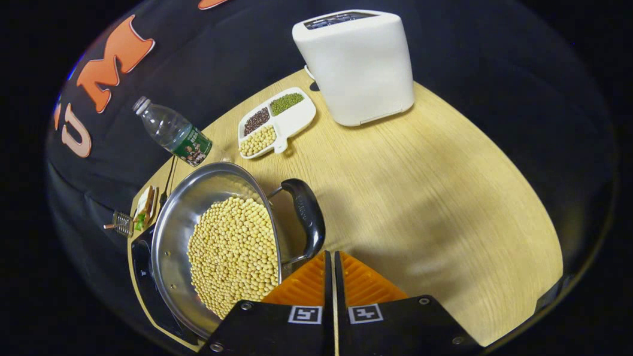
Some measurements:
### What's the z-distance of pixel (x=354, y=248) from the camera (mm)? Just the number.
167

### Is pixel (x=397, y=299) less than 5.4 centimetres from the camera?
No.

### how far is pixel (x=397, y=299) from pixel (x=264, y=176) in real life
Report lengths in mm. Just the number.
240

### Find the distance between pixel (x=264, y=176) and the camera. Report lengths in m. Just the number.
0.271

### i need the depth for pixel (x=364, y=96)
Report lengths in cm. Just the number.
19.4

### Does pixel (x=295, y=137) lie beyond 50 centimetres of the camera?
No.

